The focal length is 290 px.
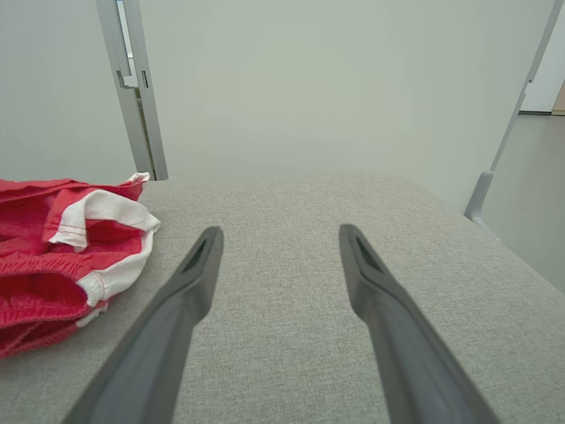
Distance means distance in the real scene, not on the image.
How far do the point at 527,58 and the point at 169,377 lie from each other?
1066 millimetres

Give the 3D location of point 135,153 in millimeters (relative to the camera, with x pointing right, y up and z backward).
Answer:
(-373, 147, -717)

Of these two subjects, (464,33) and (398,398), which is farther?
(464,33)

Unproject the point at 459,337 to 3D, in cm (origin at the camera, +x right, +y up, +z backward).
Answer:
(14.4, -10.2, -24.0)

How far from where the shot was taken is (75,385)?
182 millimetres

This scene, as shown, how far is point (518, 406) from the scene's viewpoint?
0.199 metres

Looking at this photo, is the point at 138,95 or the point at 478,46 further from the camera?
the point at 478,46

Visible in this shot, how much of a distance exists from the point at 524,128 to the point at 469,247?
11.521 ft

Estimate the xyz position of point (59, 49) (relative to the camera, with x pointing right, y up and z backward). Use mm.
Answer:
(-474, 345, -576)

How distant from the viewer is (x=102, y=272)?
0.655ft

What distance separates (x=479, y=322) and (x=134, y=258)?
0.299m

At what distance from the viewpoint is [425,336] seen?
65 millimetres

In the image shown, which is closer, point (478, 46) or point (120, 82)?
point (120, 82)

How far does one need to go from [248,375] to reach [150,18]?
68.9 cm

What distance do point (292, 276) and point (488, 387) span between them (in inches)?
6.61

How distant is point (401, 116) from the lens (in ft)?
2.586

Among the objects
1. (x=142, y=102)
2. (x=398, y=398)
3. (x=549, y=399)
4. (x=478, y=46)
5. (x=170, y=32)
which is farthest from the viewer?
(x=478, y=46)

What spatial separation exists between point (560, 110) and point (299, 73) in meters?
4.055

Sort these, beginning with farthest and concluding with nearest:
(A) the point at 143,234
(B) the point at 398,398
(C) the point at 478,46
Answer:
(C) the point at 478,46
(A) the point at 143,234
(B) the point at 398,398

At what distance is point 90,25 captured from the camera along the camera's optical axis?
56.5 cm

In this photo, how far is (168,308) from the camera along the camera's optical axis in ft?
0.235

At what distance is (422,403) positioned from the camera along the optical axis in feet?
0.180

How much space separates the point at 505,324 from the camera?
256 mm
